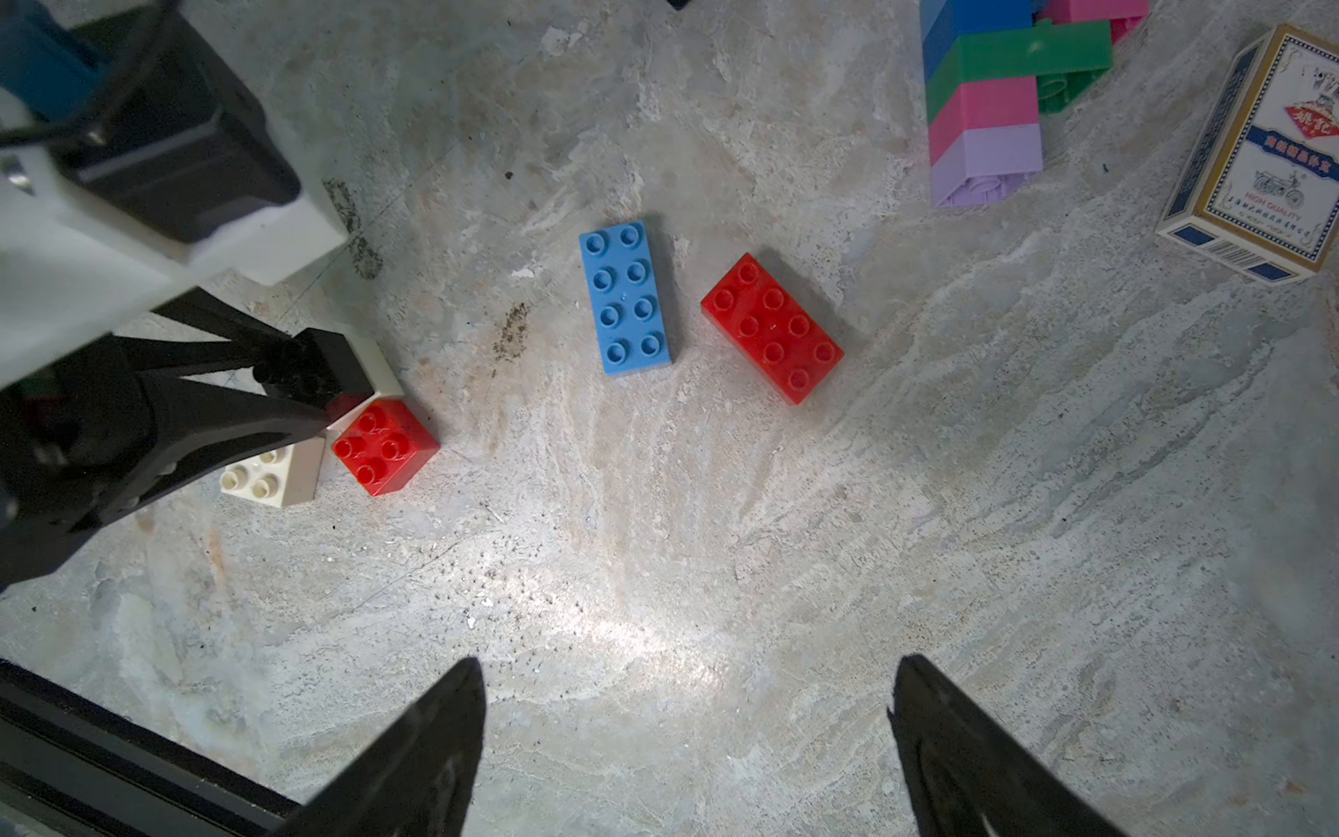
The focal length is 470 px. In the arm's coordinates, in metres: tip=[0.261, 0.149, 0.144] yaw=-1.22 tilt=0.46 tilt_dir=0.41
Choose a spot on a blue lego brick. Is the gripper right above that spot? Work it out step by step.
Blue lego brick: at (616, 251)
Going straight down, the gripper lands at: (693, 521)
Offset right in the image ≈ -0.037 m
Offset up in the image ≈ 0.120 m
Image right, in the arm's axes = (cos(yaw), sin(yaw)) = (cos(-1.22), sin(-1.22)) = (0.344, -0.939)
Image up, in the arm's axes = (-sin(yaw), cos(yaw)) = (0.939, 0.344)
Move = offset right * image right + offset up * image up = -0.037 * (0.344, -0.939) + 0.120 * (0.939, 0.344) = (0.100, 0.076) m
New position = tip + move = (0.261, 0.149) + (0.100, 0.076) = (0.361, 0.225) m
Length of the move = sqrt(0.100^2 + 0.076^2) = 0.126 m
Lined up (within 0.02 m)? 0.126 >= 0.02, so no
